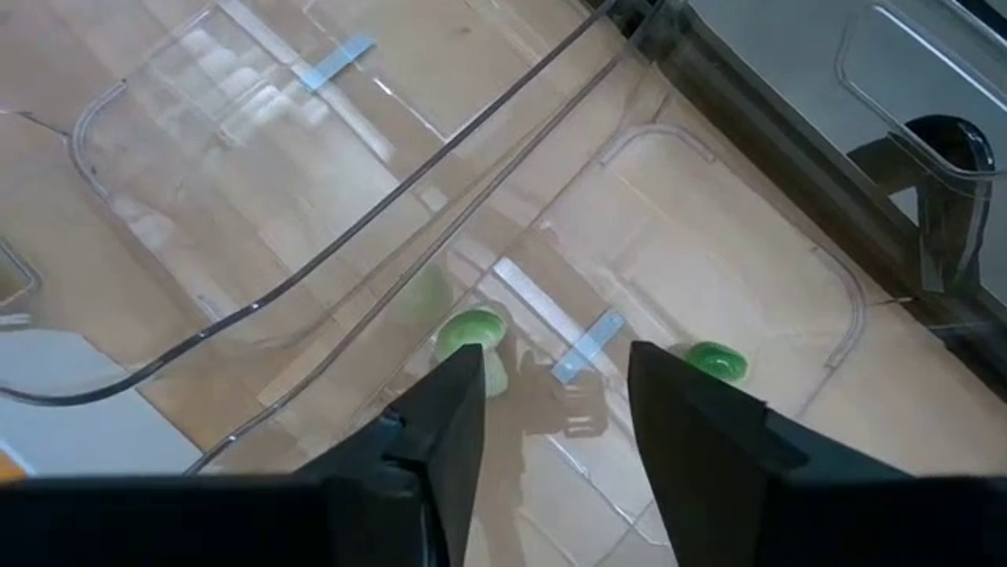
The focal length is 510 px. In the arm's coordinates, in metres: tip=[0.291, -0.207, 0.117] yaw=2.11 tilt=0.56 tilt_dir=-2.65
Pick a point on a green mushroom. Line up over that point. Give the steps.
Green mushroom: pixel (477, 328)
Going straight down, the gripper lands at: (519, 378)
Gap right in the image ≈ -0.019 m
Gap up in the image ≈ 0.019 m
Image right, in the arm's axes = (cos(yaw), sin(yaw)) = (cos(2.11), sin(2.11)) = (-0.513, 0.858)
Image up, in the arm's axes = (-sin(yaw), cos(yaw)) = (-0.858, -0.513)
Move = gap right · image right + gap up · image up = -0.019 · (-0.513, 0.858) + 0.019 · (-0.858, -0.513) = (-0.007, -0.026) m
Goal = tip + move = (0.291, -0.207) + (-0.007, -0.026) = (0.284, -0.233) m
Length of the move = √((-0.007)² + (-0.026)²) = 0.027 m
Lined up already (within 0.02 m)? 0.027 ≥ 0.02, so no
